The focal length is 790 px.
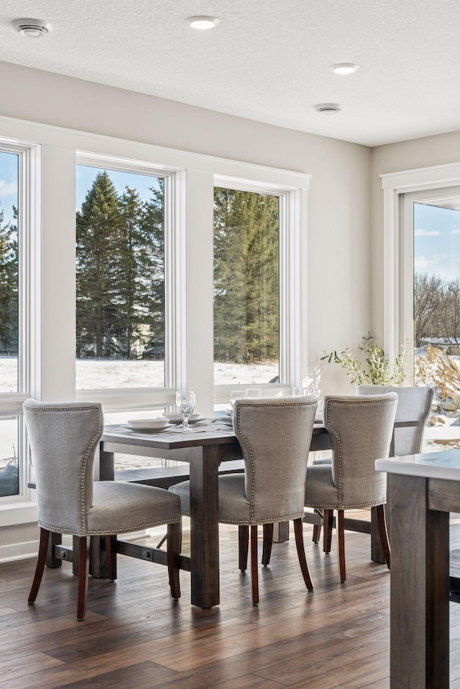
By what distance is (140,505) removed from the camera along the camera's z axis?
3.51 metres

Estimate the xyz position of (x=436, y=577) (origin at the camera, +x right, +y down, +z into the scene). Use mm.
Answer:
(544, 614, 2072)

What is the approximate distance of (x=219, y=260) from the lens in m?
5.67

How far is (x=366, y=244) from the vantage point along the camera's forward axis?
6523 mm

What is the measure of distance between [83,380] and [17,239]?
0.96 m

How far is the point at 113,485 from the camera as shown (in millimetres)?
3830

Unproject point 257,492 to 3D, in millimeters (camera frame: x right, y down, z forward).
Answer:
(125, 673, 3570)

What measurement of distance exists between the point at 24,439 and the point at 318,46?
2.75 meters

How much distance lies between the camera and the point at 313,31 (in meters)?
4.01

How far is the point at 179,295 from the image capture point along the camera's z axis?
5.36m

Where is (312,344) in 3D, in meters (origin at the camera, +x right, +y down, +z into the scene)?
(0.64, 0.00, 6.10)

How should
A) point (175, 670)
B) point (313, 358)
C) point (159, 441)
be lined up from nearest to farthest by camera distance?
point (175, 670) < point (159, 441) < point (313, 358)

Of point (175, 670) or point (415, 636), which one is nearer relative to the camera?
point (415, 636)

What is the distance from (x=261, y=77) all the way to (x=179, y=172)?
0.92 metres

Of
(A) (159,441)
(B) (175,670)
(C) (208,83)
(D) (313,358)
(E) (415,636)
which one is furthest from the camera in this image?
(D) (313,358)

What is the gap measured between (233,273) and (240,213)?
45cm

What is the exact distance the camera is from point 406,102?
17.2 ft

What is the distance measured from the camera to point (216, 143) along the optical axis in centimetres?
550

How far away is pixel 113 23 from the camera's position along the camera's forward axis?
3.91 metres

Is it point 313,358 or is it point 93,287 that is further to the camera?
point 313,358

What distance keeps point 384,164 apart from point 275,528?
3.23m

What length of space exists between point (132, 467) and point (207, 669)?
2.38m
